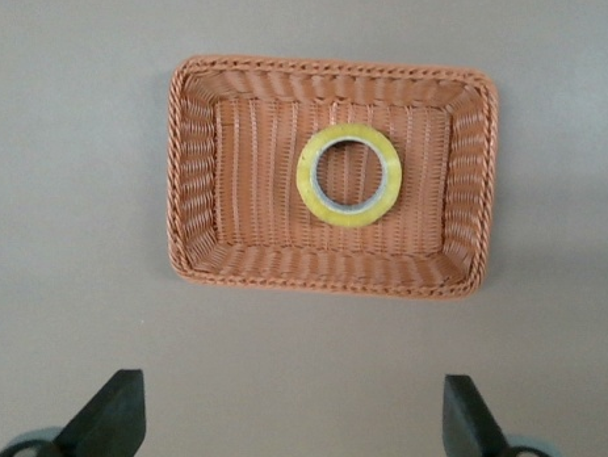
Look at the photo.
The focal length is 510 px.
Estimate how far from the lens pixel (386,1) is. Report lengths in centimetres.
57 centimetres
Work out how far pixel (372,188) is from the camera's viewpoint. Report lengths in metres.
0.59 metres
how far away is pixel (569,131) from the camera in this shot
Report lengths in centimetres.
57 centimetres
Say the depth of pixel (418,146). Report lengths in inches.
23 inches
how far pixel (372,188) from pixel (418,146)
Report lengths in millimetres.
72 millimetres
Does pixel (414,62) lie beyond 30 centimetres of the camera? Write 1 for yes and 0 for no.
1
